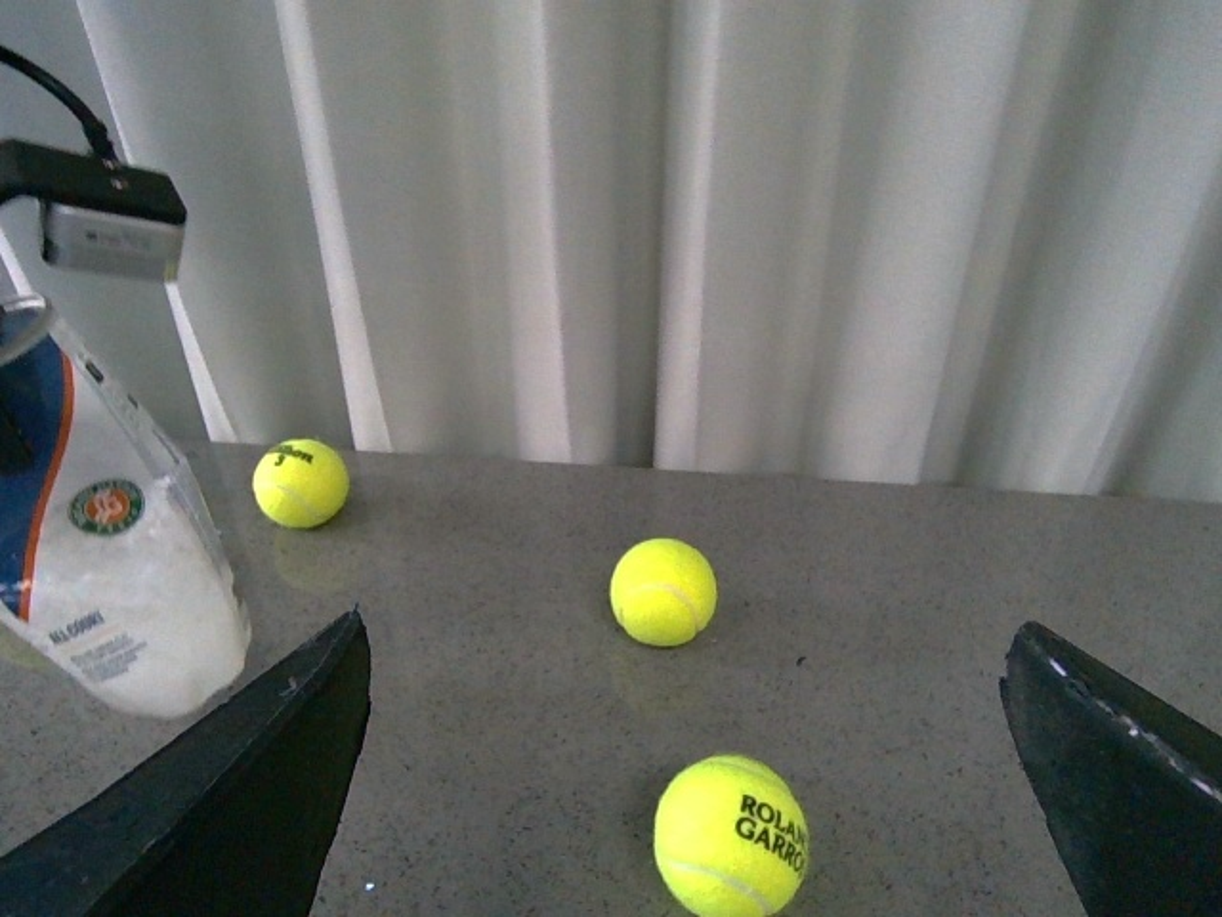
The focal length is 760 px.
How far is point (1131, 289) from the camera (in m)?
0.560
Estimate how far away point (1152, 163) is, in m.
0.519
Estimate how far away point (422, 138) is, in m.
0.579
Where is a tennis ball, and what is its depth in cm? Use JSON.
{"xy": [732, 845], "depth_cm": 30.4}
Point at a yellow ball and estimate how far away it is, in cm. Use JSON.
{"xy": [298, 486], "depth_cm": 57.0}
